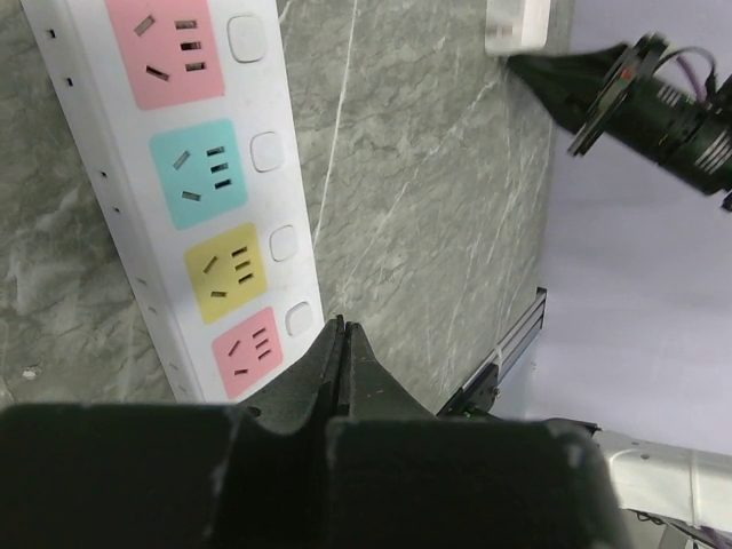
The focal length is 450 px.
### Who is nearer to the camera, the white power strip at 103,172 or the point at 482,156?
The white power strip at 103,172

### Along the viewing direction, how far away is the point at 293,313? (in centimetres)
Approximately 21.9 centimetres

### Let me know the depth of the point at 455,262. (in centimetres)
Approximately 42.2 centimetres

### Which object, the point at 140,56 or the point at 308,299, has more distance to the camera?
The point at 308,299

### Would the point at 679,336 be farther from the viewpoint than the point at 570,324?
No

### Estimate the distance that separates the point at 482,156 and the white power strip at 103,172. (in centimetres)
Approximately 33.4 centimetres

